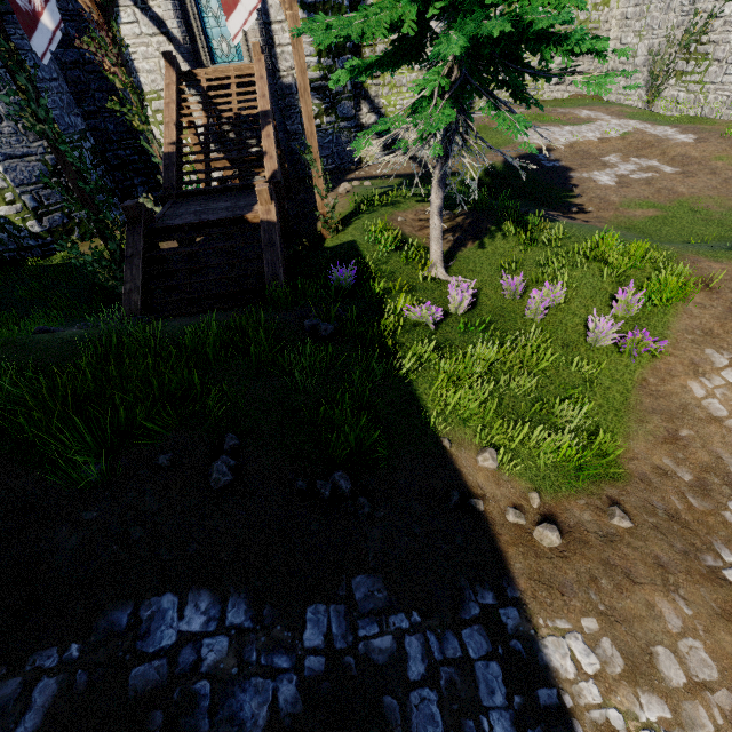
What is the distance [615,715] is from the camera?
10.9ft

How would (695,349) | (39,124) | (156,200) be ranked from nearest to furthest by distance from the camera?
(695,349) < (39,124) < (156,200)

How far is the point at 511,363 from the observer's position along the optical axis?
21.9ft

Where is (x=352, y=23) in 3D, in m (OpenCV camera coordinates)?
(-0.21, -5.47, 5.84)

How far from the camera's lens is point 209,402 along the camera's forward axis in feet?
14.8

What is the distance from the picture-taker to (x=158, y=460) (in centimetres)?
392

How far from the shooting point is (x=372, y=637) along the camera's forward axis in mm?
3449

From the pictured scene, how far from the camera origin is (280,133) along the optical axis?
1650 centimetres

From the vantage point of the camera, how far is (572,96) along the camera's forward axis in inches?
1054

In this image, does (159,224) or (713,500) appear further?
(159,224)

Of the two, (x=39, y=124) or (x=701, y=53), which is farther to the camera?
(x=701, y=53)

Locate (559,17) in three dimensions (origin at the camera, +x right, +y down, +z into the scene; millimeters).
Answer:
(2539, -4561, 4793)

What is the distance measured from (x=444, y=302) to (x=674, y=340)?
4.32 m

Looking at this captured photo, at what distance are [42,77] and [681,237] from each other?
22.7 m

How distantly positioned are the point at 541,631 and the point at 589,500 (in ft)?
6.48

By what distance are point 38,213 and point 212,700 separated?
726 inches

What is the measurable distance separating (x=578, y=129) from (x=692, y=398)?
67.5ft

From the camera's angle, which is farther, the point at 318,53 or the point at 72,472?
the point at 318,53

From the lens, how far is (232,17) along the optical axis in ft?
23.6

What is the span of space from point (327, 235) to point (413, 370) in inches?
243

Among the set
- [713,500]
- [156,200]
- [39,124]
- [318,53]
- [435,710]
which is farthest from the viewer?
[156,200]

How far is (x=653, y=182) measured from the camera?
577 inches

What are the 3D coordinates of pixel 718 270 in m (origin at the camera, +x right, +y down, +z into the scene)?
(7.72, -2.09, 8.01)
